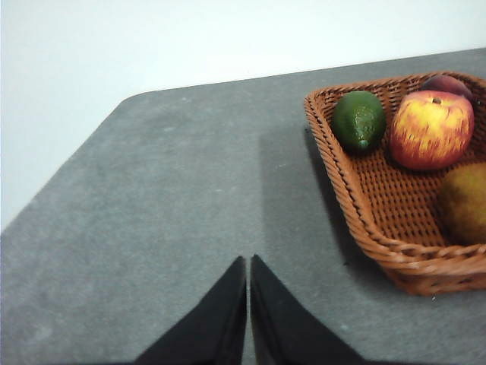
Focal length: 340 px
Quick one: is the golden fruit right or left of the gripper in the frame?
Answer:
right
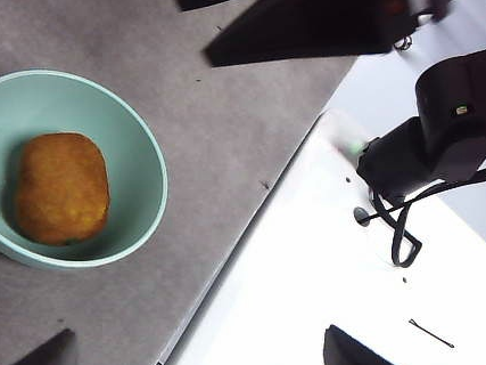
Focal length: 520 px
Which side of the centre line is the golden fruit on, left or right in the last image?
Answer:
left
